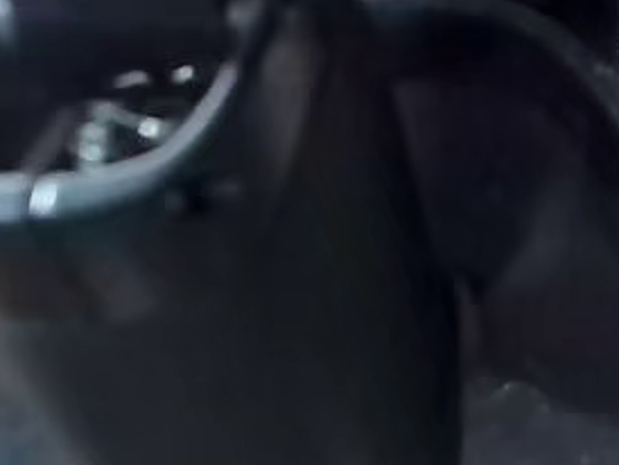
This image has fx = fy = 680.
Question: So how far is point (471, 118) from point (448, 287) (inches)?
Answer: About 0.9 inches

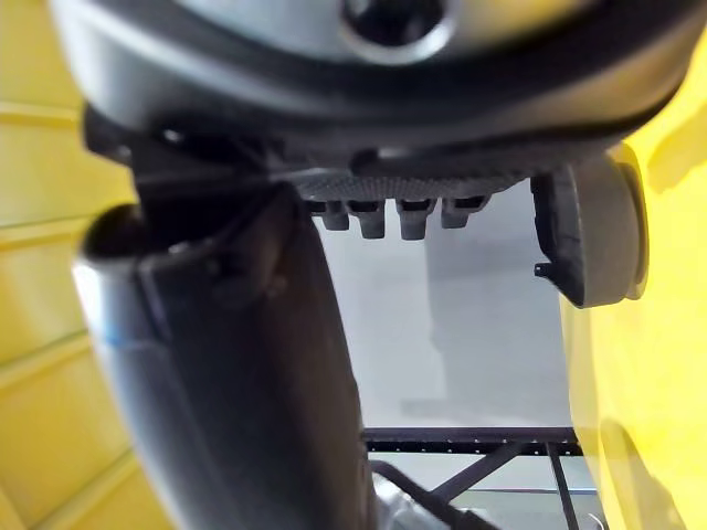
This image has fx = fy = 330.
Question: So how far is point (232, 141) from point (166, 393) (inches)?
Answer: About 1.7 inches

